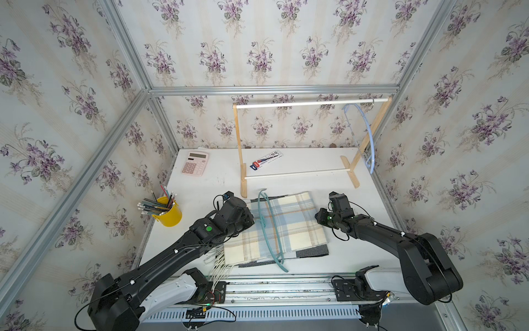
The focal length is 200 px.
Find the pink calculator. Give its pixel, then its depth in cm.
(194, 163), 113.1 cm
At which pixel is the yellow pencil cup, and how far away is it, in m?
(172, 218), 0.868 m
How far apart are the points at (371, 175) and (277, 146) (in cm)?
56.3
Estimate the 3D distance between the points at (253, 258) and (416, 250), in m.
0.556
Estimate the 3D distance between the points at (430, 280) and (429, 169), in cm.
59.2
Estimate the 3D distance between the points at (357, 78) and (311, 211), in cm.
66.8
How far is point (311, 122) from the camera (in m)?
1.150
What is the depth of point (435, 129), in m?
0.813
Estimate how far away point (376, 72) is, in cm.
93.3
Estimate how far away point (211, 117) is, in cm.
111.5
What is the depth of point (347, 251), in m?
0.829
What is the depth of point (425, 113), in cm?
86.1
